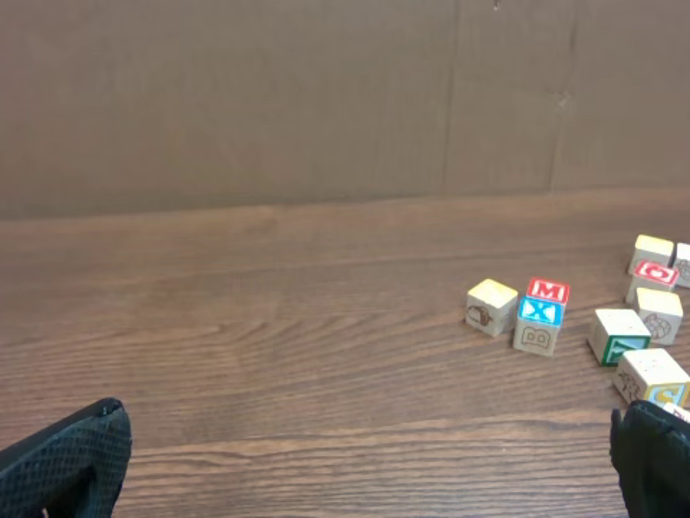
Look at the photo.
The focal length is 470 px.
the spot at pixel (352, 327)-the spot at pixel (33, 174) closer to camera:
spot at pixel (352, 327)
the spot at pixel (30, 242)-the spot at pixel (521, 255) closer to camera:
spot at pixel (521, 255)
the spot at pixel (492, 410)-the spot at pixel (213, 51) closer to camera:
spot at pixel (492, 410)
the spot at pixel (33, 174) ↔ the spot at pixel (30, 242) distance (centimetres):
11.7
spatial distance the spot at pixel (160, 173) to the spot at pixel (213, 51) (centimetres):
17.0
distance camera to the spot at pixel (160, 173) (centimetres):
61.1
